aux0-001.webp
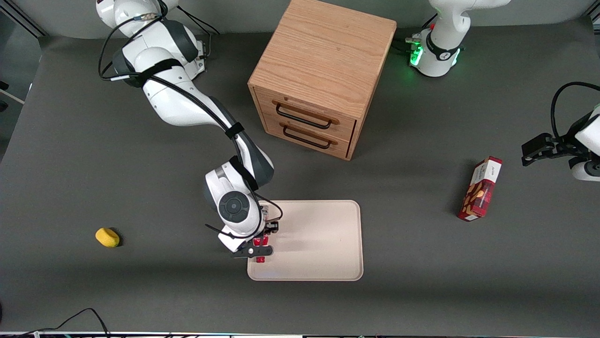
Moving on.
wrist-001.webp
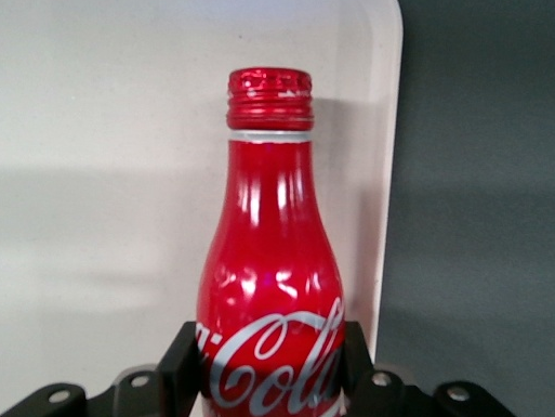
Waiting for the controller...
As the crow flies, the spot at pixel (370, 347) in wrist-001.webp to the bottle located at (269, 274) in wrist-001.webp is 9.1 cm.
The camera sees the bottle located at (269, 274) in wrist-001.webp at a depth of 11.9 cm.
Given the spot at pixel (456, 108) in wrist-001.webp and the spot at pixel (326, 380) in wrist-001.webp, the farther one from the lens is the spot at pixel (456, 108) in wrist-001.webp.
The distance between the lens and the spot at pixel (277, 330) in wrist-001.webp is 11.8 cm.
